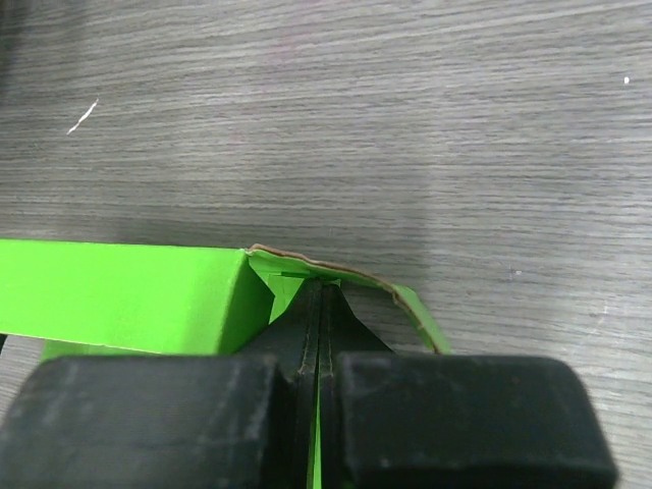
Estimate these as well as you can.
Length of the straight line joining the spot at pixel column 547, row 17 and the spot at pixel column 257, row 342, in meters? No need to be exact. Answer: Estimated: 0.14 meters.
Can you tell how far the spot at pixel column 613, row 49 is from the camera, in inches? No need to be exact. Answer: Somewhere near 5 inches.
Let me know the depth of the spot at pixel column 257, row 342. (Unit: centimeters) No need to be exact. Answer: Somewhere near 9 centimeters.
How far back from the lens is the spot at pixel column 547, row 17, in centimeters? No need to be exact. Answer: The depth is 14 centimeters.
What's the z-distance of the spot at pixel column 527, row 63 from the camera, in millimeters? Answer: That's 137 millimeters.
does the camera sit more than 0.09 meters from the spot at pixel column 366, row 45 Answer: Yes
